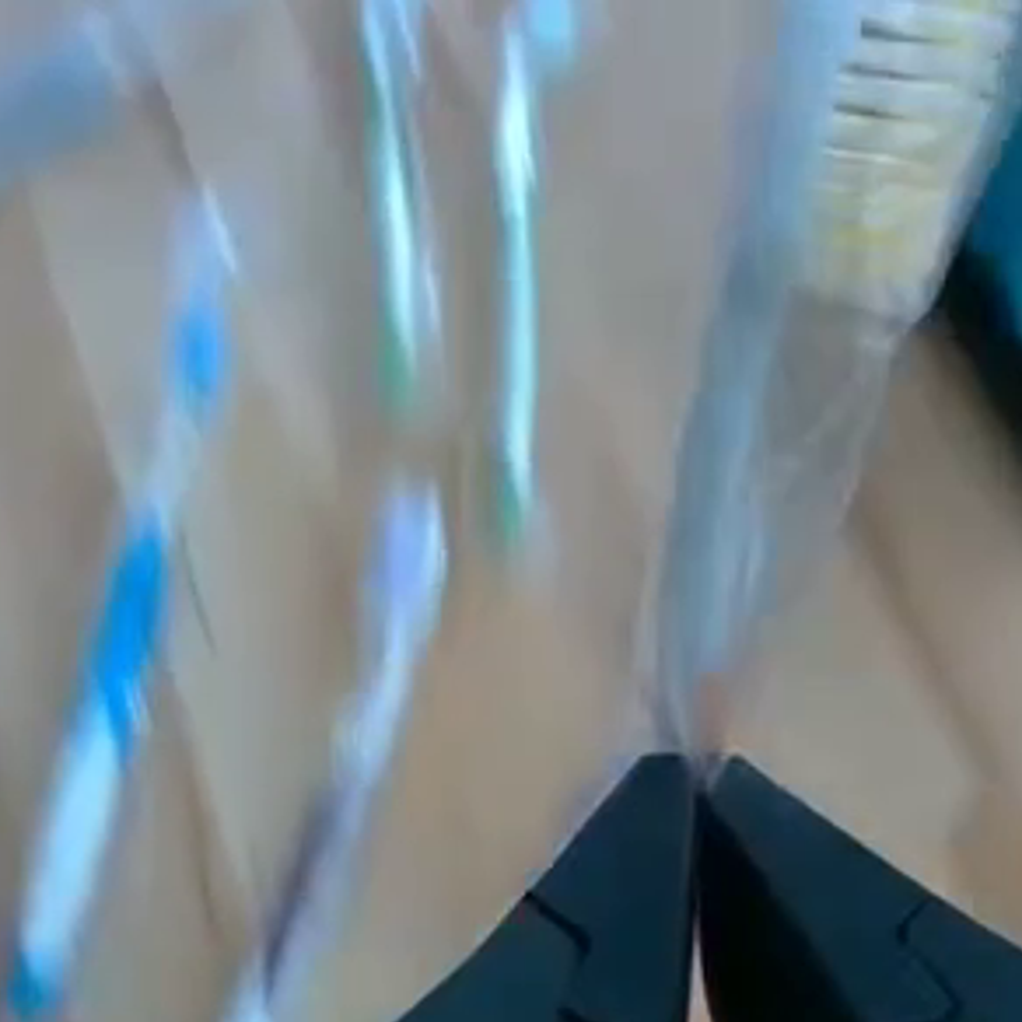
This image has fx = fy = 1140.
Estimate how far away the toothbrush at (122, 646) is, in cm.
30.9
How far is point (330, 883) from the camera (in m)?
0.28
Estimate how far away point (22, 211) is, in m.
0.33
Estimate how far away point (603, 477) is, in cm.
32.0
